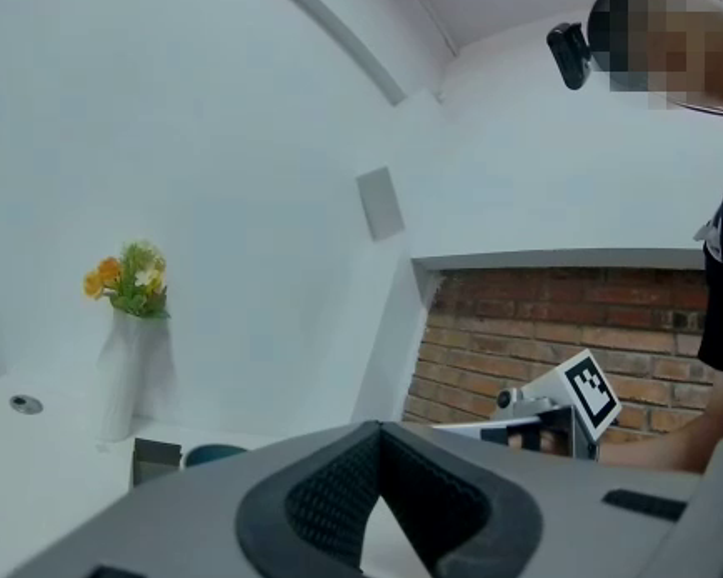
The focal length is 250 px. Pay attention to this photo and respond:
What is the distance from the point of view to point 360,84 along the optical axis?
84.7cm

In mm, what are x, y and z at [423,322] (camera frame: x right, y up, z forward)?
(214, -114, 840)

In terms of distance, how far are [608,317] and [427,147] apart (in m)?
0.827

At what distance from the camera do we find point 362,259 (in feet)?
2.807

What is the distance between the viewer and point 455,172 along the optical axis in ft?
2.728

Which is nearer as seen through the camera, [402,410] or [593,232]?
[593,232]

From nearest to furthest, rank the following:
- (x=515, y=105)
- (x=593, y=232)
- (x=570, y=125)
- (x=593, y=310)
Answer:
(x=593, y=232), (x=593, y=310), (x=570, y=125), (x=515, y=105)

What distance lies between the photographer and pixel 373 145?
2.861 feet

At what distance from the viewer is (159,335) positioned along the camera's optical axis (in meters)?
0.470

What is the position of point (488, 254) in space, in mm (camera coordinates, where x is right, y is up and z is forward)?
(341, 98, 627)

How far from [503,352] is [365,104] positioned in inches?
39.45

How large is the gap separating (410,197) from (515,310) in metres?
0.489

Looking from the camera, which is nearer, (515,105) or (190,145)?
(190,145)

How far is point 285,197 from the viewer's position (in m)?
0.672

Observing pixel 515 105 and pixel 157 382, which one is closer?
pixel 157 382

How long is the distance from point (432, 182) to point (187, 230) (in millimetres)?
803

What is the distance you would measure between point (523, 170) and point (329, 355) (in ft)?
2.709

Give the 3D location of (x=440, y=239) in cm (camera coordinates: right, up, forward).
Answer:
(24.4, 15.8, 75.3)

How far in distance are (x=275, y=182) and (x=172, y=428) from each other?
0.665 meters

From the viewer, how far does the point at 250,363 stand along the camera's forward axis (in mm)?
603

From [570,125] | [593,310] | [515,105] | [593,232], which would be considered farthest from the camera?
[515,105]

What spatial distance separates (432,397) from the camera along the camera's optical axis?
70.9 centimetres

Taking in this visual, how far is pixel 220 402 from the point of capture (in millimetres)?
547
